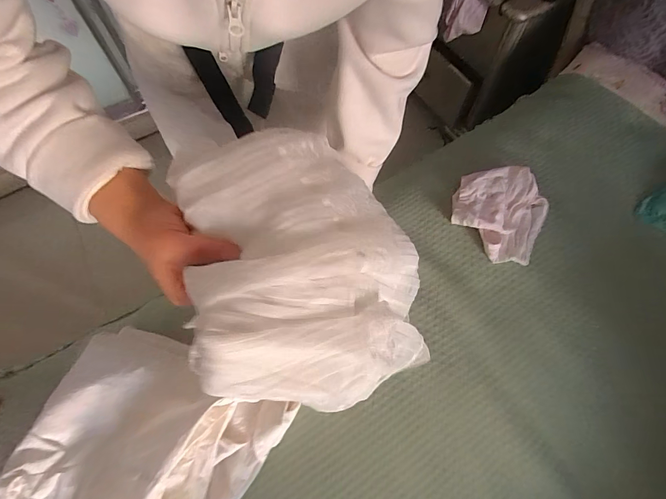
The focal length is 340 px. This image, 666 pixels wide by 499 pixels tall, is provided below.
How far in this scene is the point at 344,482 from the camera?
1.600 feet

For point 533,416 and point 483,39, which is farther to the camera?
point 483,39

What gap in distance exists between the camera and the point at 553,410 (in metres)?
0.533

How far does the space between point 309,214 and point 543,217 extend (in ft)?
1.812

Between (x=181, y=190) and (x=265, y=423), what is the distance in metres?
0.353

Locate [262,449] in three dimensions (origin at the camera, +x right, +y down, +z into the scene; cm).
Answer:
(-9.6, 27.3, 47.0)

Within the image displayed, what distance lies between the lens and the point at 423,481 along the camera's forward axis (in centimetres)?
50.0

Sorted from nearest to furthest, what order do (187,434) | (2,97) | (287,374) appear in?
(287,374) < (2,97) < (187,434)

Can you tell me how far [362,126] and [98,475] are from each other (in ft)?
1.719

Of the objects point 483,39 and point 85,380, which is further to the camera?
point 483,39

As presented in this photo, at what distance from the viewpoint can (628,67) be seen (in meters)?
0.755

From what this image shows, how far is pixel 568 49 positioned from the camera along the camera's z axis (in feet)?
2.896

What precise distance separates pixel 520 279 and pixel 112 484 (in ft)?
2.204

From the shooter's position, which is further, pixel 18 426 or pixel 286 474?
pixel 18 426

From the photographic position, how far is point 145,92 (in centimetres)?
55.1

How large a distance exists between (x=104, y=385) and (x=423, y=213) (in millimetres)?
586

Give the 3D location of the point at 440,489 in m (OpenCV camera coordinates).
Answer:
(0.155, 0.346, 0.497)

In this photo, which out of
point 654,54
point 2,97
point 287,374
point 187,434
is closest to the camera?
point 287,374

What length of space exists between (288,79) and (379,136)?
0.655ft

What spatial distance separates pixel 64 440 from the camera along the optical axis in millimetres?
437

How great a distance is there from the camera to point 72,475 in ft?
1.384

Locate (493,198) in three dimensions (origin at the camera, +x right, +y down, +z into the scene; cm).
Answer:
(30.3, -9.7, 65.0)

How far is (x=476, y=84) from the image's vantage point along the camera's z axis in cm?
107.3
